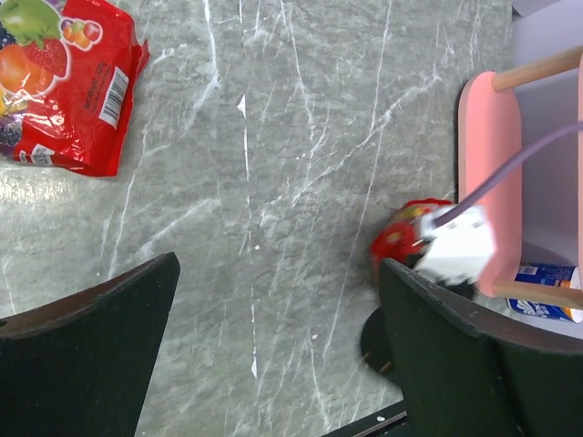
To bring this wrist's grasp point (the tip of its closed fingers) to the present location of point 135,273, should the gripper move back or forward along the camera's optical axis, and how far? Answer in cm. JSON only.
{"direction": "back", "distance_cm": 3.1}

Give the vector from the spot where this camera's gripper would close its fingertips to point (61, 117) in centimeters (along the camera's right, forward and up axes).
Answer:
(-16.4, 11.3, 9.4)

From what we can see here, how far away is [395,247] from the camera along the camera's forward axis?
17.31 inches

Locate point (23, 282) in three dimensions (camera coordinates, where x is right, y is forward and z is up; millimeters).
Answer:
(-227, 300, -53)

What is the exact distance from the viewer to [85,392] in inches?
3.32

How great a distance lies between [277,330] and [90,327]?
359 mm

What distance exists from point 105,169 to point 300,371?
323mm

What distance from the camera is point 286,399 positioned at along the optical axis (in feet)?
1.428

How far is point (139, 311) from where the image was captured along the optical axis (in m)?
0.113

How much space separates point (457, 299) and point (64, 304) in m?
0.105

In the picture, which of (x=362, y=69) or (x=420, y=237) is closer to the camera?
(x=420, y=237)

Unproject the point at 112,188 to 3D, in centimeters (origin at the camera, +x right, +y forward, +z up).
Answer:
(-16.8, 33.5, 3.0)

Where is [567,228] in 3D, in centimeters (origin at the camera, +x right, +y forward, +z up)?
(53.4, 68.0, -1.4)

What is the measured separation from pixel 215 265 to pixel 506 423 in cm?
34.6

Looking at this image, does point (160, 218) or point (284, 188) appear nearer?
point (160, 218)

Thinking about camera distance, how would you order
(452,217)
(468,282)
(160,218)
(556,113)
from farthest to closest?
(556,113) > (160,218) > (468,282) > (452,217)

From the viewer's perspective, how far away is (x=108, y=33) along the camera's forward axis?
282 mm

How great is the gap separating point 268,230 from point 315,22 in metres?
0.277

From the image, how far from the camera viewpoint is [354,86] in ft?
1.614

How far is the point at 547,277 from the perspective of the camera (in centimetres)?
64.0

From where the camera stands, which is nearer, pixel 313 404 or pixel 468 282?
pixel 468 282

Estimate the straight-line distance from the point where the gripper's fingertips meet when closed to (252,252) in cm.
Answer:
26.5

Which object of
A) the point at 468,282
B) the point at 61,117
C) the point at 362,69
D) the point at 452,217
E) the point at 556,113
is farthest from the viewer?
the point at 556,113

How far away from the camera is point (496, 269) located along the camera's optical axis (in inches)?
24.73

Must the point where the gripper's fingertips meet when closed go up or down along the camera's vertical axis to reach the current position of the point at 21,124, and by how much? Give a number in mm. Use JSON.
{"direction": "up", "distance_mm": 87}

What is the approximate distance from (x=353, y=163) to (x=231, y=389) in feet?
1.058

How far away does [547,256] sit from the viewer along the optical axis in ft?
2.322
